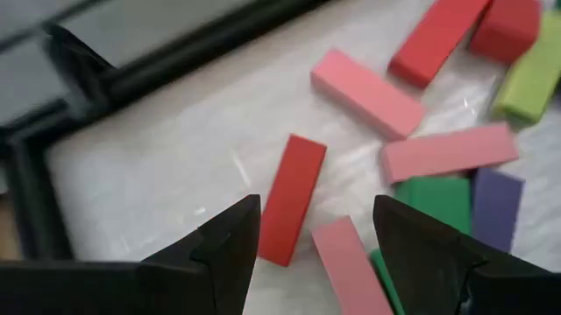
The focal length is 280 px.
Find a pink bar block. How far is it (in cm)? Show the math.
Location: (345, 80)
Edge pixels: (319, 63), (415, 128)
Apparent span = sqrt((415 - 319)^2 + (128 - 63)^2) = 116 px
Actual span ≈ 7.1 cm
Distance from the camera = focal length * actual span / apparent span = 280 * 7.1 / 116 = 17.1 cm
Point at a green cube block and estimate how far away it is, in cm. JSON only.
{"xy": [436, 195], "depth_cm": 13.7}
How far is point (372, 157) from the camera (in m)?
0.180
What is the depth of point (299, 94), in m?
0.195
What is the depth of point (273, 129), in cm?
19.0
